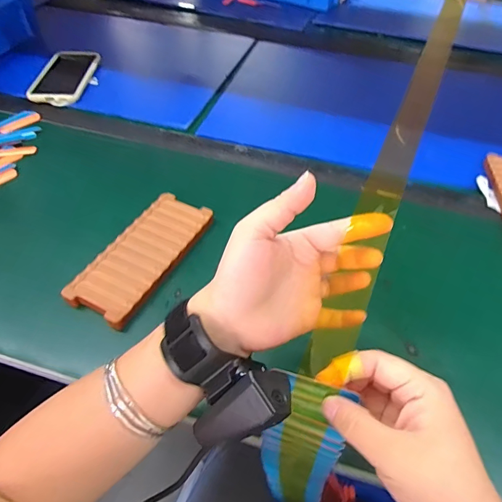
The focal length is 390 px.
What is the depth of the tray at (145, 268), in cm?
43.7
